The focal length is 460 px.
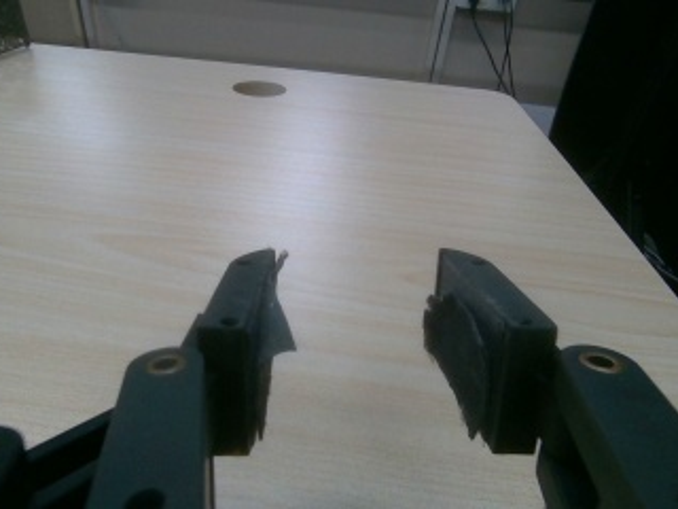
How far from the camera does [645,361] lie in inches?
7.67

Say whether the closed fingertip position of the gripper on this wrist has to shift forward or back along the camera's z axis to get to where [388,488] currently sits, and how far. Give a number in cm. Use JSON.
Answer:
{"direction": "forward", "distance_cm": 2.5}

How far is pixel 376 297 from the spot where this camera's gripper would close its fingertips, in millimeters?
98

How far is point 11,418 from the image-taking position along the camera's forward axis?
0.138 metres

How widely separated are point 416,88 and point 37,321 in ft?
1.407

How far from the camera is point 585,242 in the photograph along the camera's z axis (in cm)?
27.0

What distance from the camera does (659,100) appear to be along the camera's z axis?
3.431 feet

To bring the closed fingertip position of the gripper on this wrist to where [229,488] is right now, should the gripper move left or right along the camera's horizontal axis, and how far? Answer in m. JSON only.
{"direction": "left", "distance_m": 0.034}

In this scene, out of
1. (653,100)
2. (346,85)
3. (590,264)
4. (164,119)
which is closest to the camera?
(590,264)

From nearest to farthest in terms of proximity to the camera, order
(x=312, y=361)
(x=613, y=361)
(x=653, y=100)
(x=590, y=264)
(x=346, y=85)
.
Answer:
(x=613, y=361) → (x=312, y=361) → (x=590, y=264) → (x=346, y=85) → (x=653, y=100)

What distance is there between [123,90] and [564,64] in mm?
1525

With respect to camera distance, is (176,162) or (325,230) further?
(176,162)

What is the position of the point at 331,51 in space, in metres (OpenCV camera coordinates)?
(-0.026, -0.671, 1.522)

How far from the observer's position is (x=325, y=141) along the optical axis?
349mm

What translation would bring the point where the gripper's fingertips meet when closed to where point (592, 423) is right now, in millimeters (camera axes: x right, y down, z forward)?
(28, 14, -55)

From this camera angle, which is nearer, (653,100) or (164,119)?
(164,119)

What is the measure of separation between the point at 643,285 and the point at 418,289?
0.119m

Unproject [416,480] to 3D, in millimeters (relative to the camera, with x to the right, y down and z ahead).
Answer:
(23, 69, 141)

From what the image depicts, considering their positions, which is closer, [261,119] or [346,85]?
[261,119]

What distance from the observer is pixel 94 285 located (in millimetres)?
191

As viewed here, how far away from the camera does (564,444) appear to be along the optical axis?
0.068 metres

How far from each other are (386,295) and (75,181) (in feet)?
0.628

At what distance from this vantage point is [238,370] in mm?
70

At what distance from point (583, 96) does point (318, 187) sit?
1.163 metres

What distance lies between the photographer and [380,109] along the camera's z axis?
0.423 meters

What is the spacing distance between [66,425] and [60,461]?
96 mm

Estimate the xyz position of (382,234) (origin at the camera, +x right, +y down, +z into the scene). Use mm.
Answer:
(23, -11, 252)
